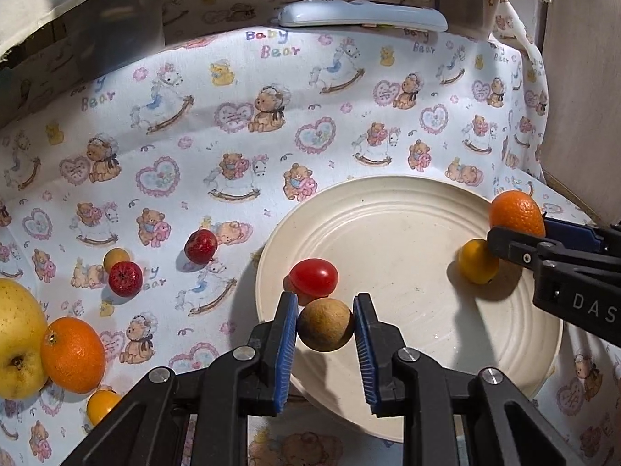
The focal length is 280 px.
**With col = int(2 * x / width), which index would the mandarin near (x=512, y=210) get, column 1 or column 0?
1: column 1
2: column 0**
1

**Asked to hand over the left-hand one of the two as seen in the picture, which would you give, the mandarin near (x=512, y=210) or the red cherry tomato near (x=312, y=276)?
1: the red cherry tomato
2: the mandarin**
1

**Wedging a spacer between the small tan fruit near (x=115, y=255) and the small round brown fruit near (x=324, y=326), should it be placed just left or right of the small round brown fruit near (x=324, y=326) in the image?
1: left
2: right**
1

**Sliding a ruler held flat across the picture from its top edge downward, which of the small round brown fruit near (x=324, y=326) or the small tan fruit near (x=115, y=255) does the ruler reach first?
1: the small round brown fruit
2: the small tan fruit**
2

